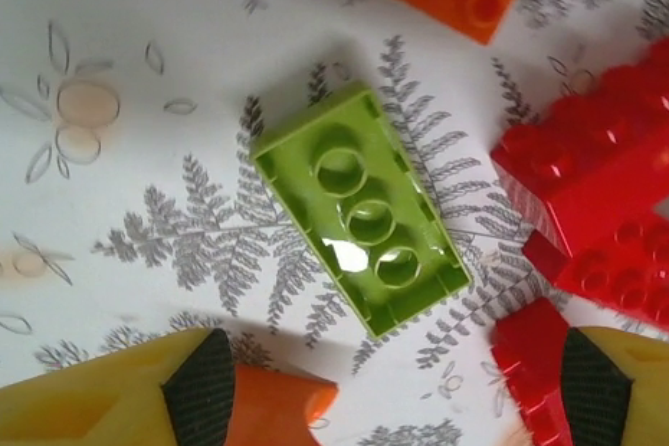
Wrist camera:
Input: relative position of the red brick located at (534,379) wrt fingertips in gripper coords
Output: right 4.0 centimeters, then down 5.5 centimeters, then forward 4.4 centimeters
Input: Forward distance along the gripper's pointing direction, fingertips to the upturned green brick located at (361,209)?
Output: 5.3 centimeters
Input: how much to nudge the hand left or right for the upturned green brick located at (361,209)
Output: left 0.9 centimeters
